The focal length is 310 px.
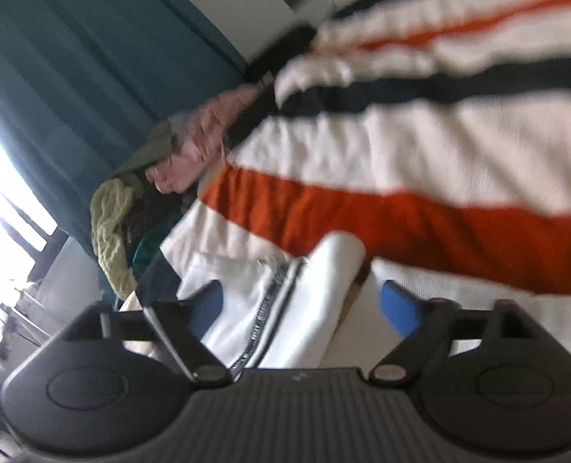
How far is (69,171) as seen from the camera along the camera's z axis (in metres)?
1.23

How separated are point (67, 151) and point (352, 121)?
4.830 feet

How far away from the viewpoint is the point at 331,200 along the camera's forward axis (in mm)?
318

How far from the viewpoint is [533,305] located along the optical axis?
11.2cm

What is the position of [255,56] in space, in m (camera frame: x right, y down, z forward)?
(-0.194, -1.045, 1.618)

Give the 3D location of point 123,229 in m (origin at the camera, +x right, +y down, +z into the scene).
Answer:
(-0.666, 0.001, 1.138)

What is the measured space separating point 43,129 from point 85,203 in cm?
46.4

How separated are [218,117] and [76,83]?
880 mm

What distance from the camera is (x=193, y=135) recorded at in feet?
3.96

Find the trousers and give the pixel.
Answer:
(296, 298)

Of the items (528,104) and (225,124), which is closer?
(528,104)

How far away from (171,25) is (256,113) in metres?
1.08

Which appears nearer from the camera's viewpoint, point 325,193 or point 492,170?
point 492,170

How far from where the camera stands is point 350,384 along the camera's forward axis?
56 millimetres

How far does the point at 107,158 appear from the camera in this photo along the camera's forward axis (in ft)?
4.40

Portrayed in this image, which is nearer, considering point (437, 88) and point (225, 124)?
point (437, 88)

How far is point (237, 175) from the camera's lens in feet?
1.63

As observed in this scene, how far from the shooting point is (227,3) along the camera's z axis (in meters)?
1.33
